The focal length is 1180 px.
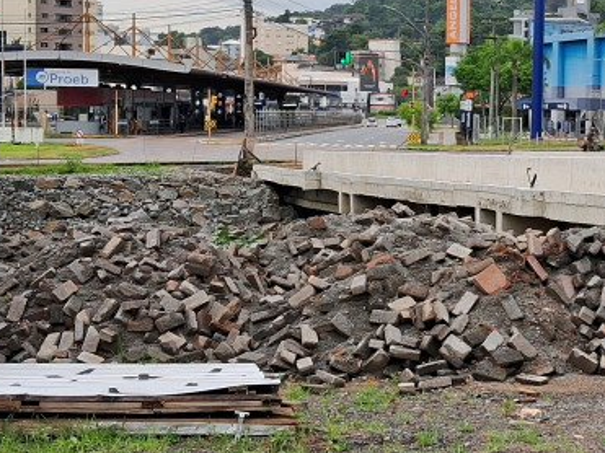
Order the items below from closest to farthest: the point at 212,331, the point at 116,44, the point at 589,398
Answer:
the point at 589,398, the point at 212,331, the point at 116,44

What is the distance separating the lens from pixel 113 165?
38720mm

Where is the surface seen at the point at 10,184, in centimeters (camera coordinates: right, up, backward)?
(-732, 110, -3128)

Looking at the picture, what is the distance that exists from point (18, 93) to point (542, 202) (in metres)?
57.8

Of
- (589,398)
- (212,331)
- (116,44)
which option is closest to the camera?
(589,398)

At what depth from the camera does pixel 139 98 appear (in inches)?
3100

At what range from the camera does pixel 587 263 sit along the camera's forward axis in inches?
430

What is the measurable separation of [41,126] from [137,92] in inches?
840

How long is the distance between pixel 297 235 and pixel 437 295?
4490 mm

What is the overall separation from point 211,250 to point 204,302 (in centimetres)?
164

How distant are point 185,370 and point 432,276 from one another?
366cm

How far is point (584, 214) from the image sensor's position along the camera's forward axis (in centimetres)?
1668

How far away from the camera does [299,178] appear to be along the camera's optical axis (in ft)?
105

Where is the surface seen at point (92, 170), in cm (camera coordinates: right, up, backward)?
(-611, 171, -3601)

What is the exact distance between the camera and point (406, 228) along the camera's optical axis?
13.6 metres

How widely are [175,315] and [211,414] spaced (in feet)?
14.1

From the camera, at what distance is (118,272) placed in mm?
12608

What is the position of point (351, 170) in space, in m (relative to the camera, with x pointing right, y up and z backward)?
(1.29, 1.44, -30.00)

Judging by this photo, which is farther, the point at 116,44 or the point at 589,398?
the point at 116,44

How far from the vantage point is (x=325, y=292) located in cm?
1086

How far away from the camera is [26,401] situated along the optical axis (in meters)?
6.88

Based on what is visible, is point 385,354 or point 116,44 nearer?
point 385,354
